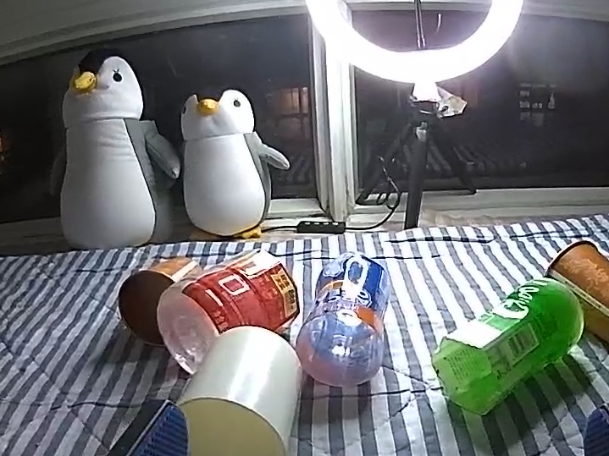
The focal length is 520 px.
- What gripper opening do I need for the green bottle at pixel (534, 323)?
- 56 mm
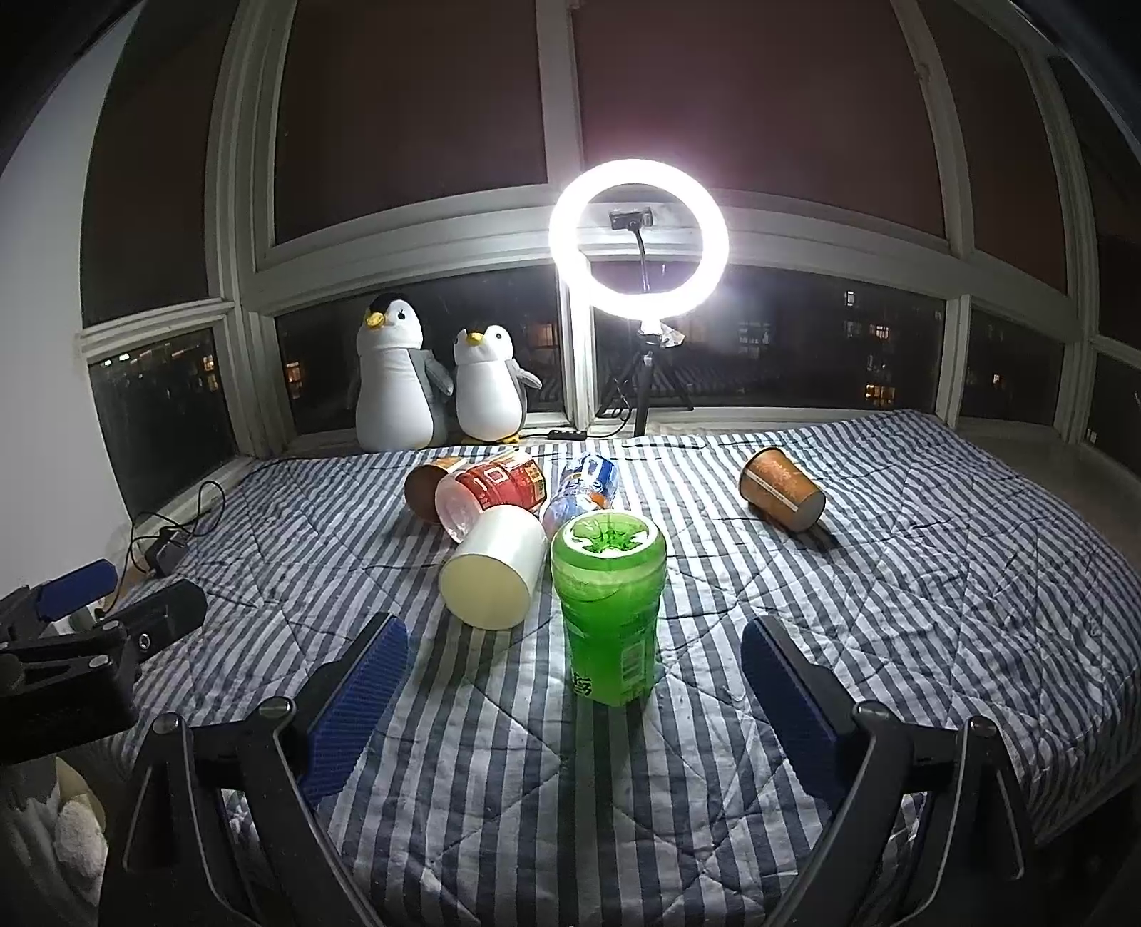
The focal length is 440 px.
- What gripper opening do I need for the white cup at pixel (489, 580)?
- 67 mm
